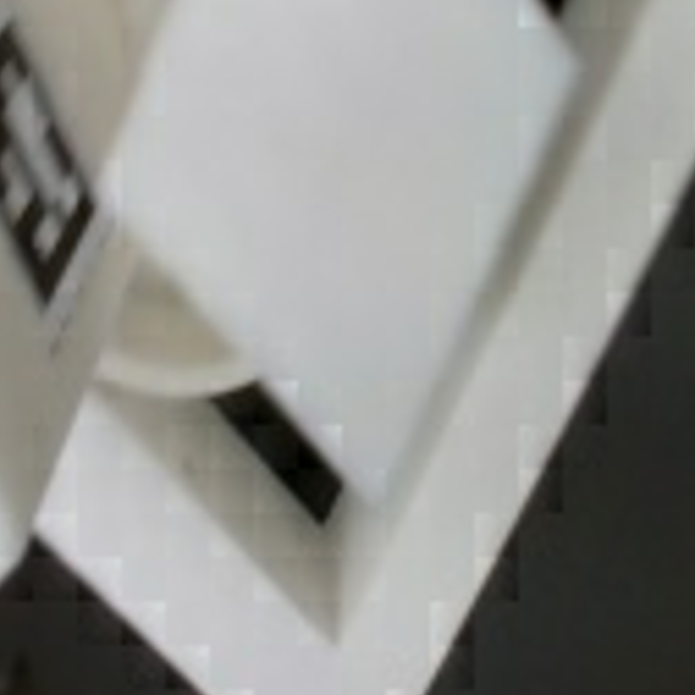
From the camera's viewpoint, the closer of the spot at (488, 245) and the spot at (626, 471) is the spot at (488, 245).
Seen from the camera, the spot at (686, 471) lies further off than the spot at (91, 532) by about 2 in.
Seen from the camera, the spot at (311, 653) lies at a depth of 7 in.
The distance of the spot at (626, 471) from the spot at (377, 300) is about 6 in.
